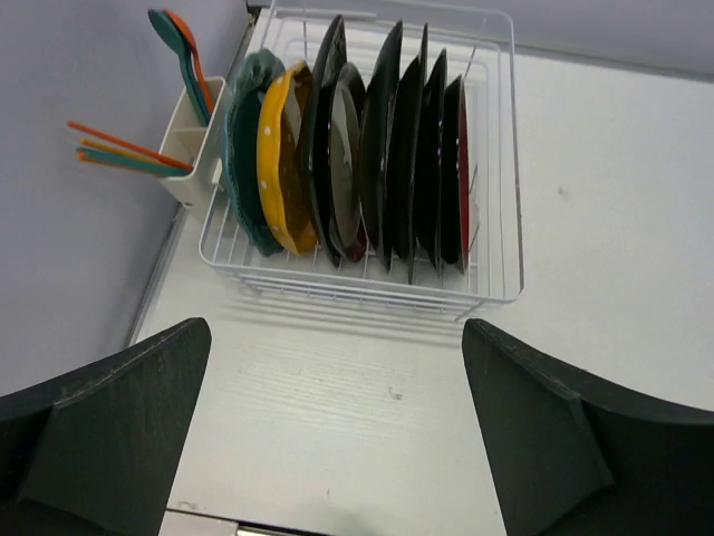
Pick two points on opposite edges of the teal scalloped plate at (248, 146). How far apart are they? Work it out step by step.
Actual span ≈ 17.4 cm
Opposite edges: (251, 243), (253, 52)
Span in pixels = √((253 − 251)² + (243 − 52)²) = 191 px
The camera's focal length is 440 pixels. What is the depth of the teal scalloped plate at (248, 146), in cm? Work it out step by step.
Depth = focal length × actual span ÷ span in pixels = 440 × 17.4 ÷ 191 = 40.1 cm
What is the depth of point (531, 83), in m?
0.662
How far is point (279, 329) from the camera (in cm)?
49.2
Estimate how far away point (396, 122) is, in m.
0.353
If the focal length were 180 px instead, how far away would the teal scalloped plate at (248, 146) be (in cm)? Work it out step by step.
Depth = focal length × actual span ÷ span in pixels = 180 × 17.4 ÷ 191 = 16.4 cm
